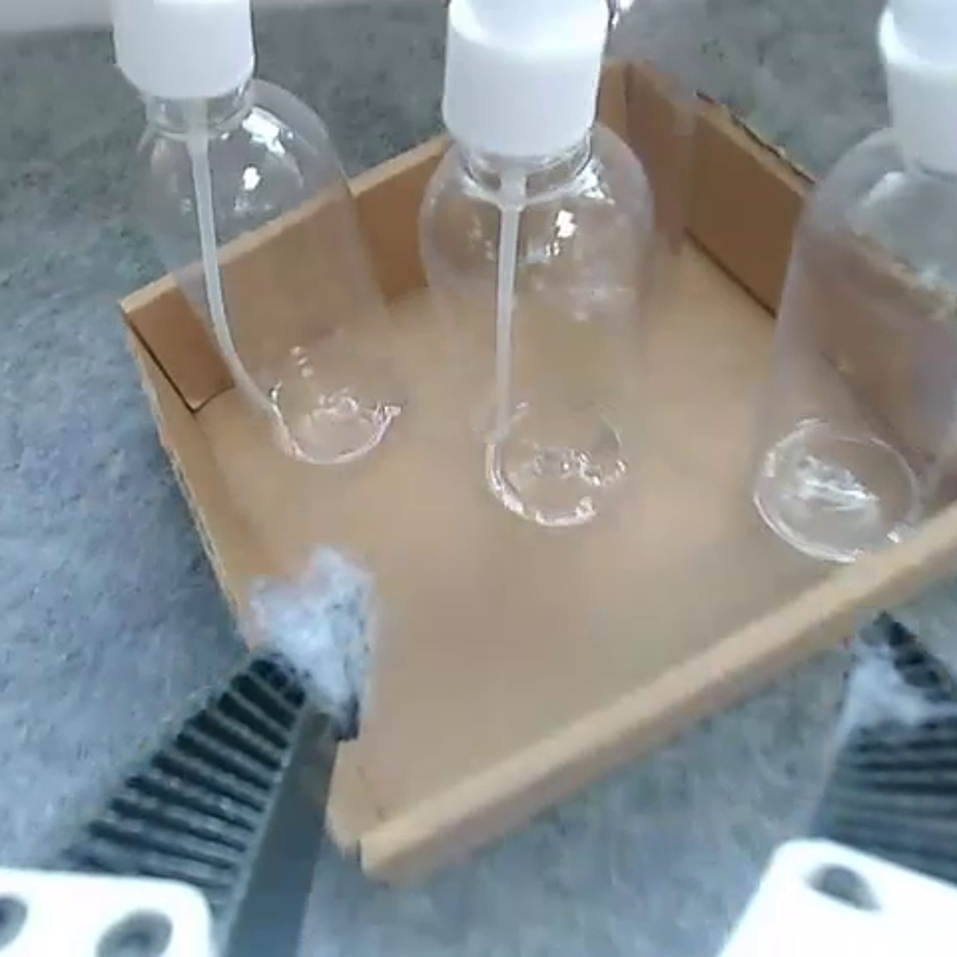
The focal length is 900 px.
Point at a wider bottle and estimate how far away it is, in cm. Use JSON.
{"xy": [238, 158], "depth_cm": 16.7}
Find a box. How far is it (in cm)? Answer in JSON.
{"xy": [543, 656], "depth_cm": 19.8}
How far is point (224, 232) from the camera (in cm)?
17.7
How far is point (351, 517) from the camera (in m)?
0.226
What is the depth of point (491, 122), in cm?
12.6
